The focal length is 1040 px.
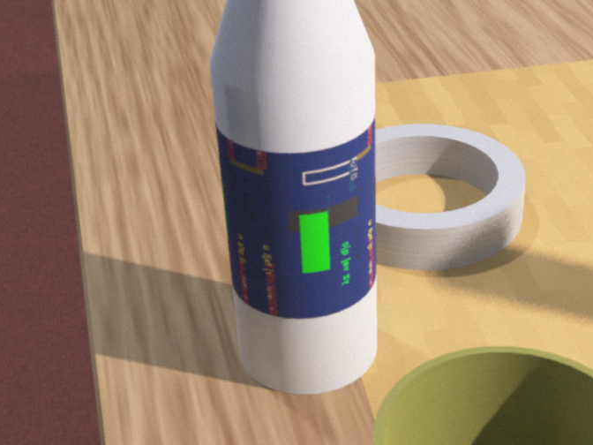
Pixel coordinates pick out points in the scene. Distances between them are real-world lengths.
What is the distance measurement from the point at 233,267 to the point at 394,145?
0.17 meters

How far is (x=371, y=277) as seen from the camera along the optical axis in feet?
1.38

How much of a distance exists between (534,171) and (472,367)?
0.854 feet

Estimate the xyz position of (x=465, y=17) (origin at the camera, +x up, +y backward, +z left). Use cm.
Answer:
(14.8, -75.0, -12.2)

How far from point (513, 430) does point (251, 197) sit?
0.12 meters

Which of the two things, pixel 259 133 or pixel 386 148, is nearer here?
pixel 259 133

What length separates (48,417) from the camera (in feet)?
5.45

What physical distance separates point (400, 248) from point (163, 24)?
13.54 inches

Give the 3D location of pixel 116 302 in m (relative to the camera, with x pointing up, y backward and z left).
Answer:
(-0.037, -0.490, 0.084)

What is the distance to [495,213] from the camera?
1.618 ft

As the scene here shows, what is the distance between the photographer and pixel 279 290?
1.323ft

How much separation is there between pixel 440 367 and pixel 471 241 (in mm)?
175

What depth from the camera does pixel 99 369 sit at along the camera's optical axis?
452 mm

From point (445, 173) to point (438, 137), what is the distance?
22 millimetres

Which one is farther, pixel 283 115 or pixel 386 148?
pixel 386 148

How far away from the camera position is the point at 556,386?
32.7cm

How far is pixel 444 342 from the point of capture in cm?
45.4

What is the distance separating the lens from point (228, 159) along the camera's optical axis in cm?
38.4

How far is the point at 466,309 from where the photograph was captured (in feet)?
1.55

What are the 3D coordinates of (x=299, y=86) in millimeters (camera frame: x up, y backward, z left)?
(46, -354, -1)
